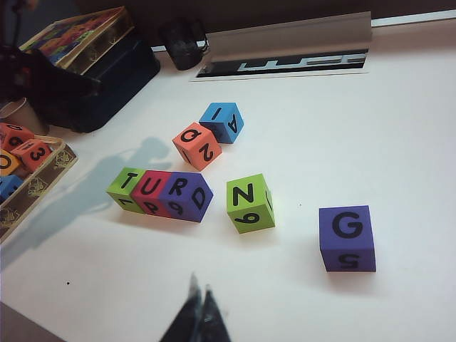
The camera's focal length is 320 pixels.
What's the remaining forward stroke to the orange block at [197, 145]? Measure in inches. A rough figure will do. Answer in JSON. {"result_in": 16}
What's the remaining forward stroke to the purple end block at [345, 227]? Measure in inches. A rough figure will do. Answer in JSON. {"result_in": 8}
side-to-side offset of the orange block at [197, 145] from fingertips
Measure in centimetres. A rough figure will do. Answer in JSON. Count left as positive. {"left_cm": 6}
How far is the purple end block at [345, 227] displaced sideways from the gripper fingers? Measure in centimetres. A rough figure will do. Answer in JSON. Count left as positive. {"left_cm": -12}
